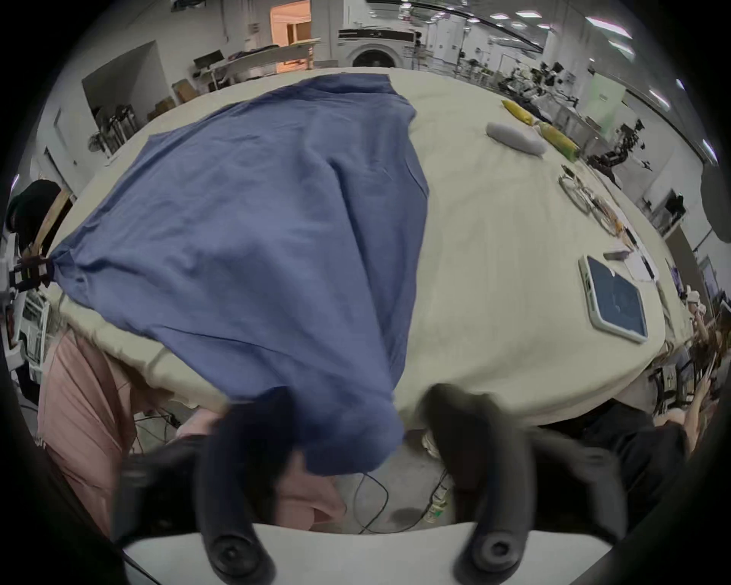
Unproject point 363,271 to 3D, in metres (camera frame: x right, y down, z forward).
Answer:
(-0.002, -0.014, 0.138)

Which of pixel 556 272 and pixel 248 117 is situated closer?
pixel 556 272

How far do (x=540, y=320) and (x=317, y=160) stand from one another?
0.229 metres

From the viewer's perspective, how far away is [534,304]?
0.126 m

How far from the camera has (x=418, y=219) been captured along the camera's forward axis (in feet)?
0.502

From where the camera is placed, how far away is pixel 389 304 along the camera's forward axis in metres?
0.131

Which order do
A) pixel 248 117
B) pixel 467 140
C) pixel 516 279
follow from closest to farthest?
pixel 516 279 → pixel 467 140 → pixel 248 117

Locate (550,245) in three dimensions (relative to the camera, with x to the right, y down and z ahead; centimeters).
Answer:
(17.1, -4.5, 15.0)

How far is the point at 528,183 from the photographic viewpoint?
19.3 centimetres

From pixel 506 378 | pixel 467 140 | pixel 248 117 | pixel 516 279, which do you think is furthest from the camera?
pixel 248 117

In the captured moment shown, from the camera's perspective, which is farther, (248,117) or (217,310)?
(248,117)

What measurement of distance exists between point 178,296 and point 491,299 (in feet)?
0.753

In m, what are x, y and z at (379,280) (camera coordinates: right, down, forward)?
(0.008, -0.008, 0.136)

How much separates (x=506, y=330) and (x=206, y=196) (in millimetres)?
287

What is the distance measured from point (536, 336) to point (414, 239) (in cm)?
11.0

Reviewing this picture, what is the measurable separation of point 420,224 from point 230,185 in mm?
187

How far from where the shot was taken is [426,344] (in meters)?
0.122

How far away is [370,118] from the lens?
23.9 cm

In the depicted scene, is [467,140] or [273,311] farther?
[467,140]

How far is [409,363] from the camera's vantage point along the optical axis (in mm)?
120

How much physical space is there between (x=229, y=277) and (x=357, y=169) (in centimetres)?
14.1

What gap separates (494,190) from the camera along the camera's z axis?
17.8cm

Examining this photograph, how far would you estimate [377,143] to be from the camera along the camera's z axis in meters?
0.200
